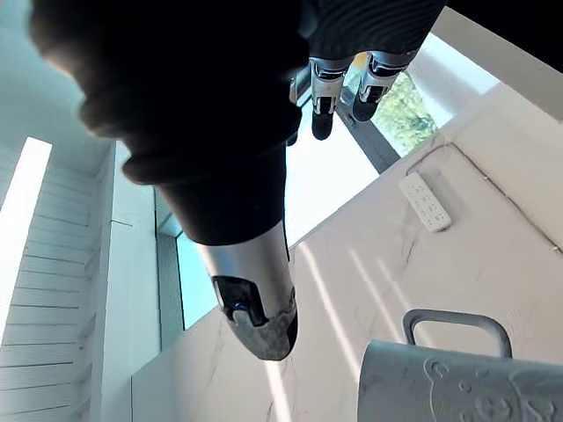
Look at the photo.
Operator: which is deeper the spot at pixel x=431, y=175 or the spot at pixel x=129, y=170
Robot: The spot at pixel x=431, y=175
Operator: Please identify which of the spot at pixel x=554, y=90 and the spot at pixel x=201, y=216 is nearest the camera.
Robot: The spot at pixel x=201, y=216
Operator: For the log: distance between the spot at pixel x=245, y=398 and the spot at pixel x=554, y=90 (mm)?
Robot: About 1019 millimeters
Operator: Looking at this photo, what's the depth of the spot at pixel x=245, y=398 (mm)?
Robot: About 875 millimeters
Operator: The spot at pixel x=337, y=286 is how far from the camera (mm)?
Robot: About 867 millimeters
